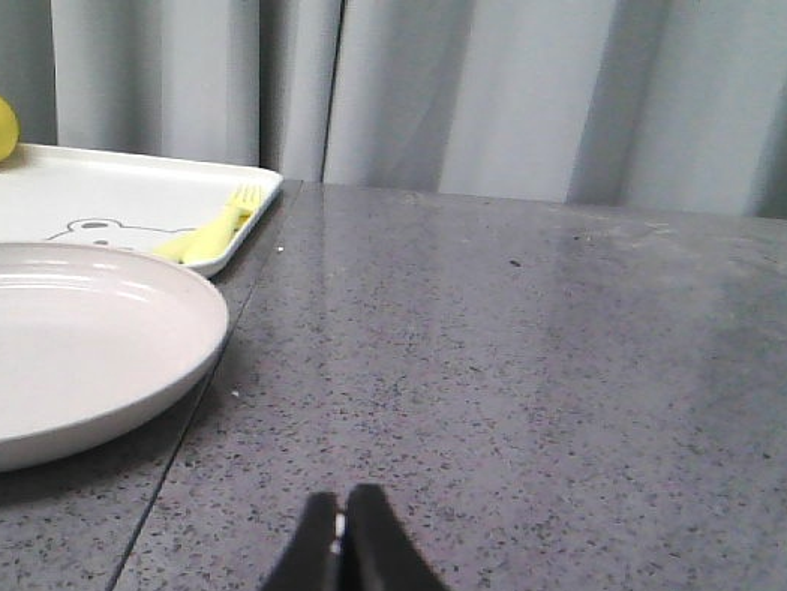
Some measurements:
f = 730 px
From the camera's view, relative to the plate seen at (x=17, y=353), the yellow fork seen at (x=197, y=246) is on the right.
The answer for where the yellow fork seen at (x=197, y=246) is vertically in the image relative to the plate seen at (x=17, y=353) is up.
